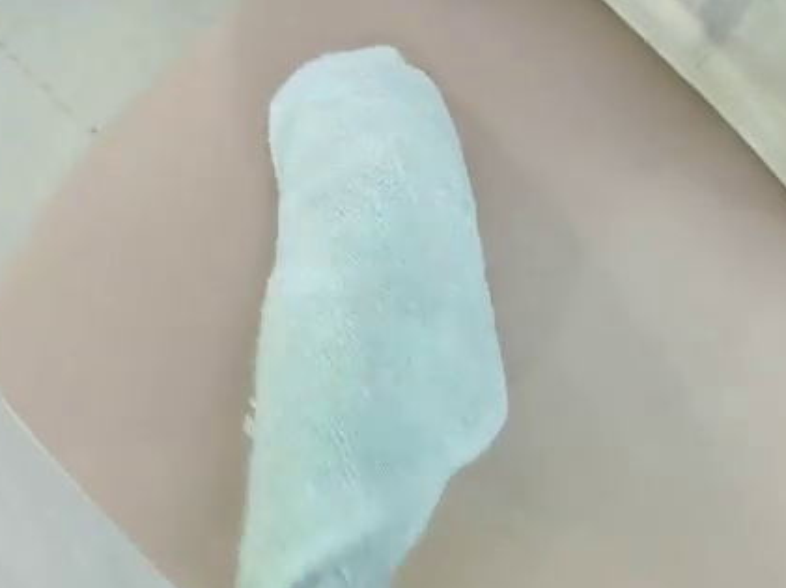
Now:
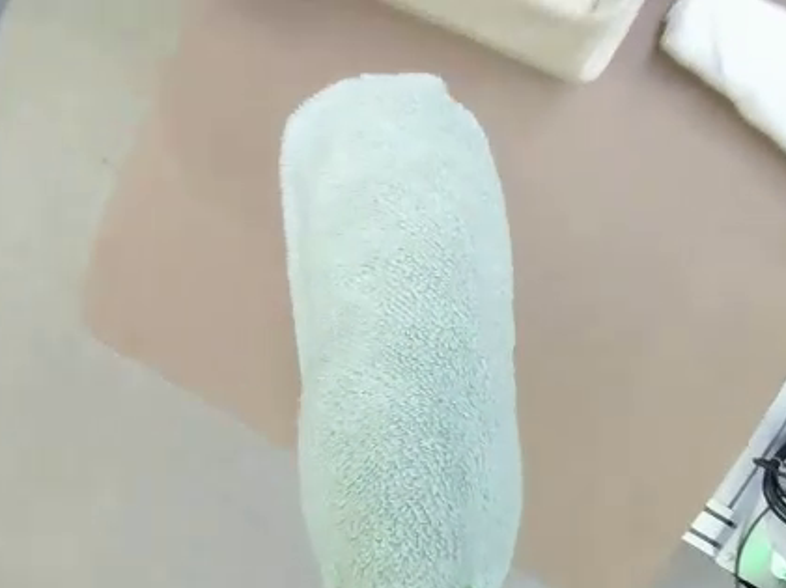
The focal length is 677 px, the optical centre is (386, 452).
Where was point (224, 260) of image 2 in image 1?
[231, 325]
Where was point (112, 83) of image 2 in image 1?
[135, 48]
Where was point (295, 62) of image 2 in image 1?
[460, 52]
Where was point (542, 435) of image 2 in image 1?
out of view
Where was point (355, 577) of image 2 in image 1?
moved
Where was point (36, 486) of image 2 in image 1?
out of view
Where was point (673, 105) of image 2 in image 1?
out of view
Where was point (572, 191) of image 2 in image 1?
out of view
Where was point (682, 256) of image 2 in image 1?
out of view
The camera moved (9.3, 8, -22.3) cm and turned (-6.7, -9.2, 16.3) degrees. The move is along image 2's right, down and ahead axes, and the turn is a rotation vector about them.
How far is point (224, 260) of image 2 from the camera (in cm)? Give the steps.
Match in image 1: (231, 325)
Lens distortion: too large to triangulate
Depth by eye ~ 55.1 cm
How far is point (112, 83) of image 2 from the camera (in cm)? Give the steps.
Match in image 1: (135, 48)
Lens distortion: too large to triangulate
Depth by eye ~ 132.8 cm
